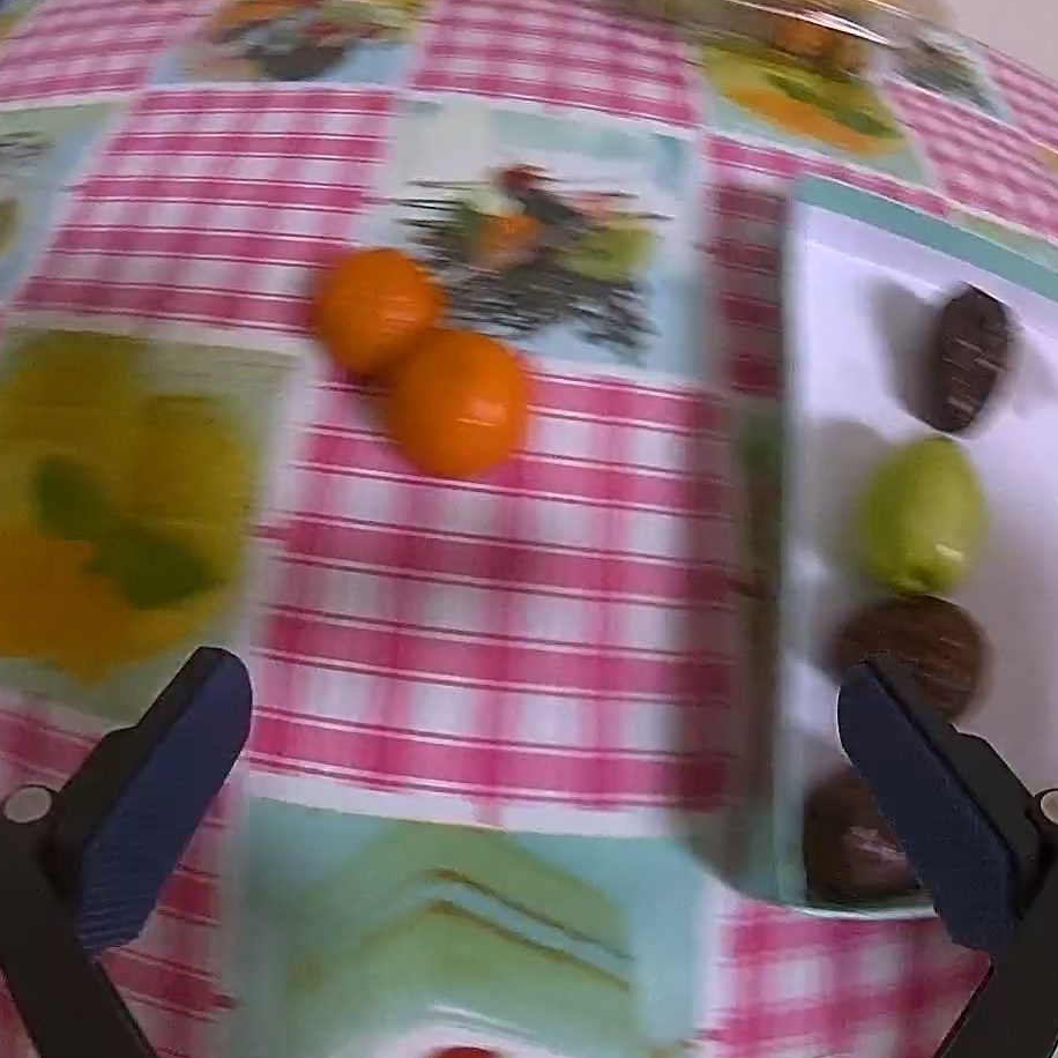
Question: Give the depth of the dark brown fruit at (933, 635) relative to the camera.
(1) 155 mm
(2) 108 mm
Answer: 1

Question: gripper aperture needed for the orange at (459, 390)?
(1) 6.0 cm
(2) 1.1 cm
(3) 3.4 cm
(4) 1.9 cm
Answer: 3

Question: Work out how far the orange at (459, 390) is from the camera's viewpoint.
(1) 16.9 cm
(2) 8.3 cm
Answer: 1

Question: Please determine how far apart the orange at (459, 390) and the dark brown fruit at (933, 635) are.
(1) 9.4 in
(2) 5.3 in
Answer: 2

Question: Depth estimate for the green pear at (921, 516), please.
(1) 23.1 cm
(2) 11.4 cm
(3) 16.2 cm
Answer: 3

